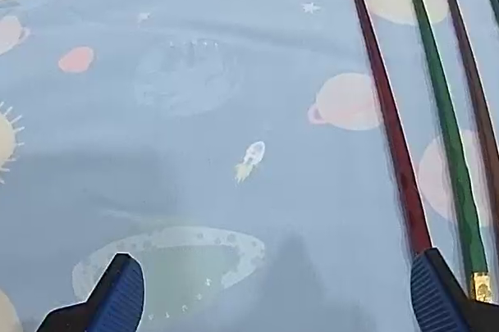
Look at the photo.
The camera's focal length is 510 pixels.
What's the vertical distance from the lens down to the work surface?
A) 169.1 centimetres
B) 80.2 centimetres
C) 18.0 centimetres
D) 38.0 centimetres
C) 18.0 centimetres
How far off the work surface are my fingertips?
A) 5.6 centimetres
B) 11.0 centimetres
A) 5.6 centimetres
